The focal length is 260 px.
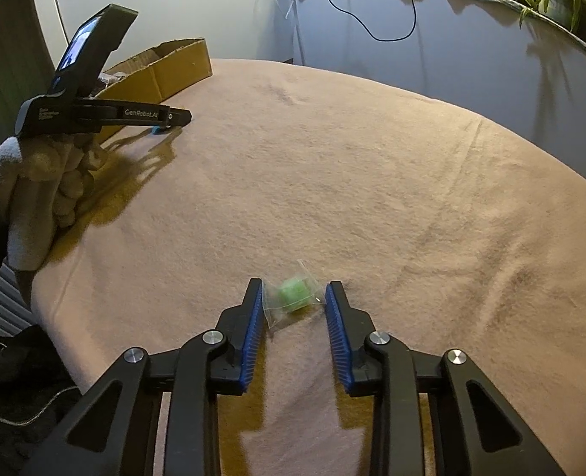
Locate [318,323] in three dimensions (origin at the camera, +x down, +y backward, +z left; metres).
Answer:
(0.040, -0.120, -0.012)

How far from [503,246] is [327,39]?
752mm

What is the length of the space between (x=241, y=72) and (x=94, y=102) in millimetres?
258

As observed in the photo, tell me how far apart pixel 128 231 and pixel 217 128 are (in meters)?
0.13

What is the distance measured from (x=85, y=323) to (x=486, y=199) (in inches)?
11.28

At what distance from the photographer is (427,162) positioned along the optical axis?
0.18 m

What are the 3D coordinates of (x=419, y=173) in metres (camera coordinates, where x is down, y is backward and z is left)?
(-0.047, -0.174, -0.093)

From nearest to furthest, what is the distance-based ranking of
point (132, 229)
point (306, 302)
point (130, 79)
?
point (306, 302), point (132, 229), point (130, 79)

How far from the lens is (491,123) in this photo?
21.3cm

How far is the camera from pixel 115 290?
0.445 feet

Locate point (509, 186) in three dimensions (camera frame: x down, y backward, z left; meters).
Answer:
(-0.039, -0.158, -0.177)

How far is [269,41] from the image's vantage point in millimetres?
600

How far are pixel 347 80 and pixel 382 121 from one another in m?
0.11

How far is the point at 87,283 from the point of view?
0.456ft

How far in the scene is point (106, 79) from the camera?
0.23 meters

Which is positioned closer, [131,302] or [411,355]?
[411,355]

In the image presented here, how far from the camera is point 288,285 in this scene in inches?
5.18

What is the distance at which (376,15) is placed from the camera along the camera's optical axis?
1.534ft

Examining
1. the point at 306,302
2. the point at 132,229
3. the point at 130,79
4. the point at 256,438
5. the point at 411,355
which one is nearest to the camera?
the point at 411,355

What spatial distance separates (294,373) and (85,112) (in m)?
0.20

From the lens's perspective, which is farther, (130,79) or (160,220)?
(130,79)

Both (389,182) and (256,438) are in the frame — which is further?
(389,182)

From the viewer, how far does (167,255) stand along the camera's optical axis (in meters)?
0.15
